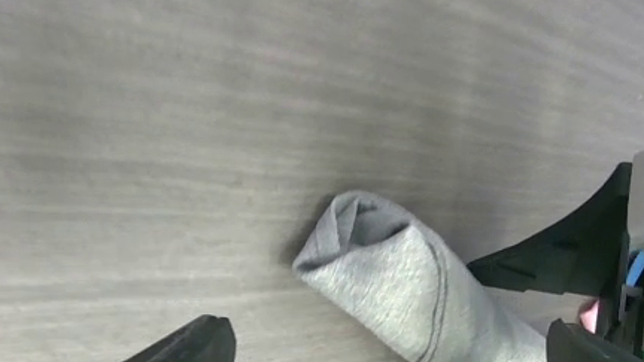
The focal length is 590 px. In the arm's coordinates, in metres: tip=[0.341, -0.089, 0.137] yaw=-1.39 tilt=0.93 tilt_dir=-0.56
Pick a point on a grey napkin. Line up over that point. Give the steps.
Grey napkin: at (386, 267)
Where the gripper would land: (188, 245)
Offset right in the picture ≈ 0.072 m
Offset up in the picture ≈ -0.015 m
Picture right, in the arm's axes = (cos(yaw), sin(yaw)) = (cos(-1.39), sin(-1.39)) = (0.180, -0.984)
Picture up, in the arm's axes = (-sin(yaw), cos(yaw)) = (0.984, 0.180)
Move = offset right × picture right + offset up × picture up = 0.072 × (0.180, -0.984) + (-0.015) × (0.984, 0.180) = (-0.002, -0.074) m
New position = tip + move = (0.341, -0.089) + (-0.002, -0.074) = (0.339, -0.163) m
Length of the move = √((-0.002)² + (-0.074)²) = 0.074 m
Lined up already (within 0.02 m)? 0.074 ≥ 0.02, so no
